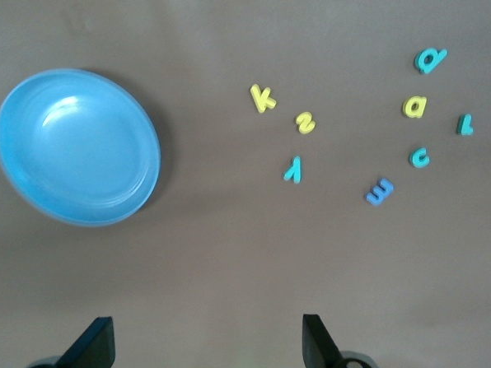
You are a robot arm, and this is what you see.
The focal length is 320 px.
Are the gripper fingertips closer than 18 inches to the blue plate located at x=77, y=147? Answer yes or no. -> Yes
